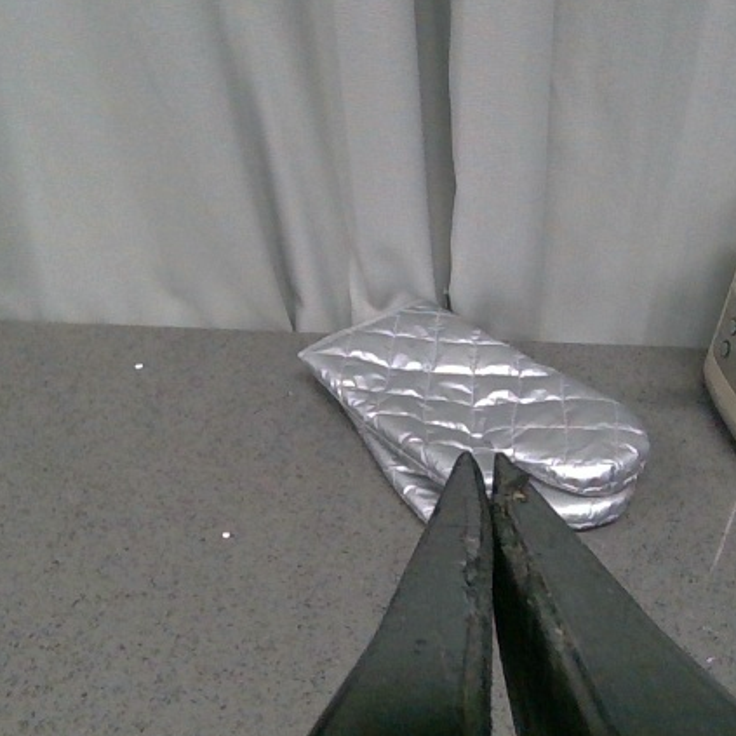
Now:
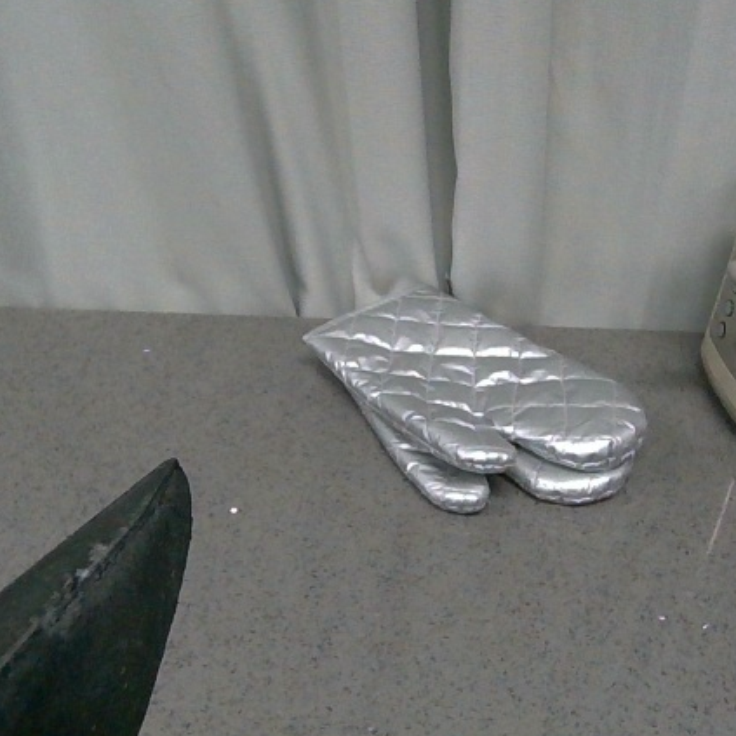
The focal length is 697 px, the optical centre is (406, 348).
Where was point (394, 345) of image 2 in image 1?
[391, 362]
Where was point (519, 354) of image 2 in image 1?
[519, 372]
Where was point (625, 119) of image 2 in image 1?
[627, 133]
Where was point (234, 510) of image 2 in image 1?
[226, 535]
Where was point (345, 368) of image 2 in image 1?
[341, 386]
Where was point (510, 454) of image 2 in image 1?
hidden
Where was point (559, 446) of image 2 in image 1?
[560, 470]
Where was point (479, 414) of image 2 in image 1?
[478, 436]
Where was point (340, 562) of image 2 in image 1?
[334, 591]
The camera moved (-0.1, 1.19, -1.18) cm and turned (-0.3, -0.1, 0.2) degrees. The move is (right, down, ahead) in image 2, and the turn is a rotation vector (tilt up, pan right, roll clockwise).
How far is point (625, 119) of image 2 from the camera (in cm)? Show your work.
Match in image 1: (627, 133)
Lens distortion: small
Without the rotation = (627, 133) rotated by (0.3, 0.1, -0.2) degrees = (628, 128)
Shift in y = 128 - 119 = 9 px, too small to triangulate
Estimated depth: about 57.6 cm
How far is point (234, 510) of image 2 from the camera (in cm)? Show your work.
Match in image 1: (226, 535)
Lens distortion: small
Without the rotation = (226, 535) rotated by (0.3, 0.1, -0.2) degrees = (228, 532)
Shift in y = 532 - 510 = 22 px
Pixels from centre = 532 - 348 = 184 px
Depth = (focal length * move down - pixels from centre * move ahead) / shift = (697 * 1.19 - 184 * (-1.18)) / 22 = (829.43 - (-217.12)) / 22 = 1046.55 / 22 = 47.6 cm
